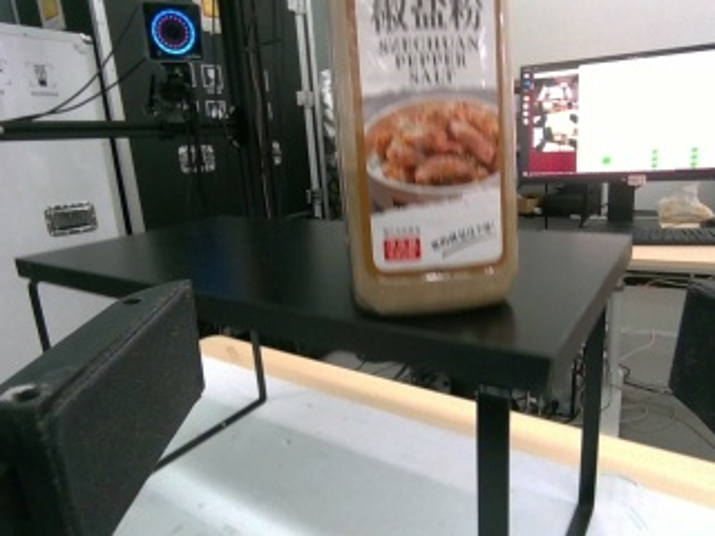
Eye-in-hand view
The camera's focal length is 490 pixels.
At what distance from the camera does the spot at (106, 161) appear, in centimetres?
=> I'd say 185.0 centimetres.
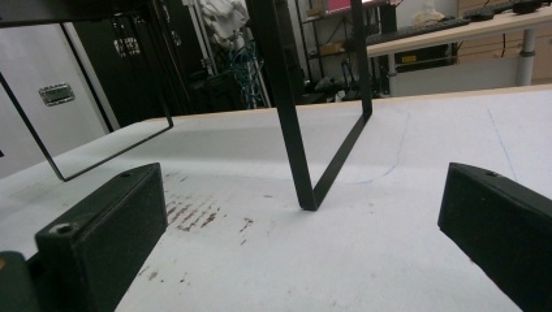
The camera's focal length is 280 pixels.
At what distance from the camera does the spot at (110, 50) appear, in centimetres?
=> I'd say 180.7 centimetres.
